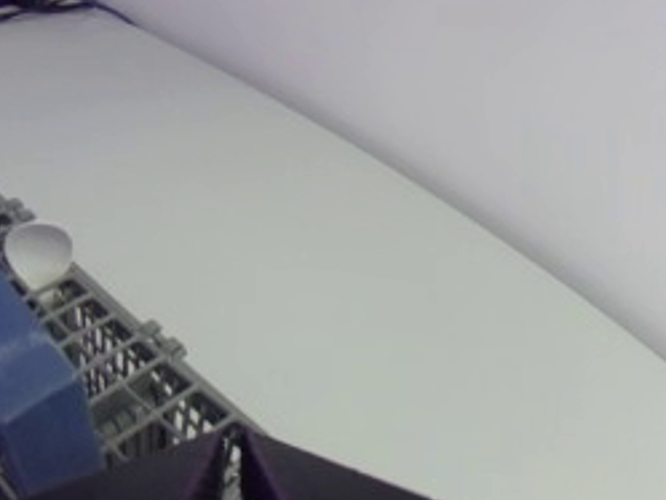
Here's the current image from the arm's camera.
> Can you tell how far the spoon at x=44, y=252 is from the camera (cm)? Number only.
21.6
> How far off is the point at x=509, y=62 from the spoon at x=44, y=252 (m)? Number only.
0.397
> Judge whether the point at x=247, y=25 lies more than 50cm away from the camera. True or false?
true
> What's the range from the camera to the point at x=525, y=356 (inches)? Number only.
16.6
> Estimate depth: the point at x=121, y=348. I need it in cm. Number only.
20.2
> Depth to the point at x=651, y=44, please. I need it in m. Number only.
0.390
